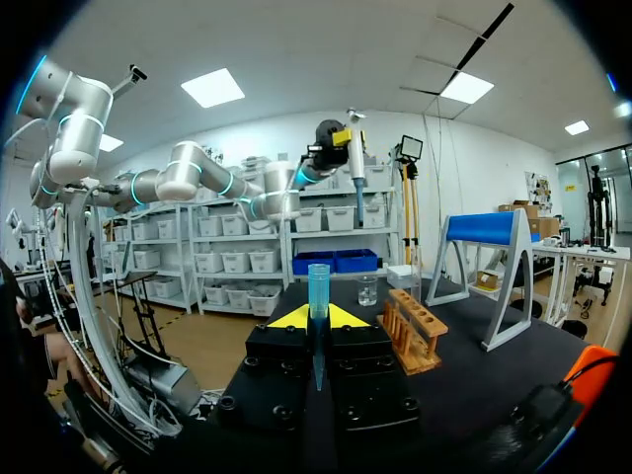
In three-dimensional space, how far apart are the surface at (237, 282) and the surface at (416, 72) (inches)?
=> 130.2in
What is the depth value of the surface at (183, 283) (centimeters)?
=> About 213.4cm from the camera.
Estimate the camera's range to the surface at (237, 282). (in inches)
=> Approximately 96.4in.
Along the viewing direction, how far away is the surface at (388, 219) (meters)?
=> Somewhere near 2.406m.
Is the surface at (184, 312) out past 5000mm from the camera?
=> No.
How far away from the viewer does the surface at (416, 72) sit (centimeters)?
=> 161.9cm from the camera.
